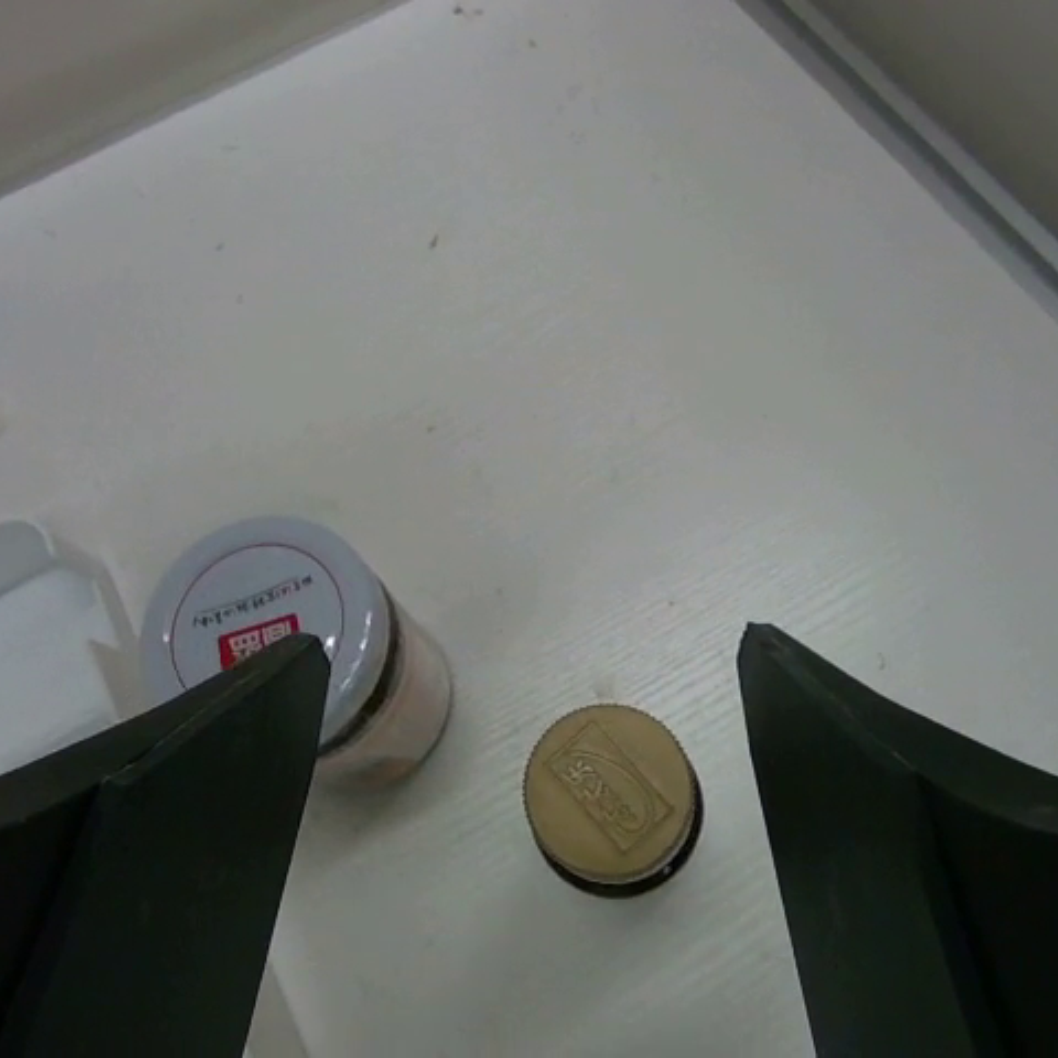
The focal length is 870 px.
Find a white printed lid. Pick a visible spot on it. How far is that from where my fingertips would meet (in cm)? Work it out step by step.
Where the fingertips would meet: pixel (530, 649), depth ≈ 14.9 cm
White printed lid: pixel (258, 583), depth ≈ 21.6 cm
Ahead = object depth - fingertip depth = 21.6 - 14.9 = 6.7 cm
Right of the fingertips ≈ -7.0 cm
Down from the fingertips ≈ -0.8 cm
Total distance = sqrt(ahead^2 + right^2 + down^2) = sqrt(6.7^2 + (-7.0)^2 + (-0.8)^2) = 9.7 cm
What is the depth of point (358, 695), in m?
0.21
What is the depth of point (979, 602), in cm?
29.8
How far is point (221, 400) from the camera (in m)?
0.35
